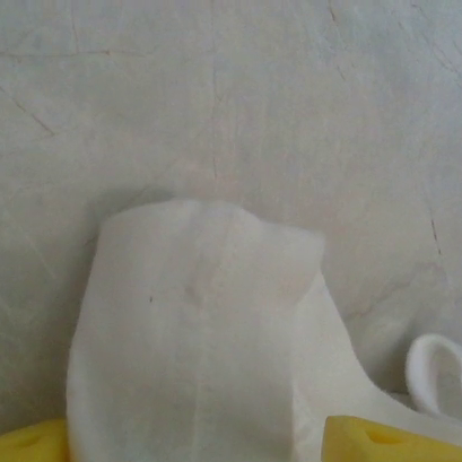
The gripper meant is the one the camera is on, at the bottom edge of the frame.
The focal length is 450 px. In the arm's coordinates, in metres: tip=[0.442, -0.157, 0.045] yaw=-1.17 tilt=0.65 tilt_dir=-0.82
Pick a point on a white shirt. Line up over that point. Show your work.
White shirt: at (194, 362)
Spot straight below the gripper: (202, 440)
Gap right in the image: about 0.000 m
Gap up in the image: about 0.017 m
Image right, in the arm's axes = (cos(yaw), sin(yaw)) = (cos(-1.17), sin(-1.17)) = (0.390, -0.921)
Image up, in the arm's axes = (-sin(yaw), cos(yaw)) = (0.921, 0.390)
Move = gap right * image right + gap up * image up = 0.000 * (0.390, -0.921) + 0.017 * (0.921, 0.390) = (0.016, 0.007) m
New position = tip + move = (0.442, -0.157) + (0.016, 0.007) = (0.458, -0.150) m
Distance to move = sqrt(0.016^2 + 0.007^2) = 0.017 m
Lined up before moving (within 0.02 m)? 0.017 < 0.02, so yes
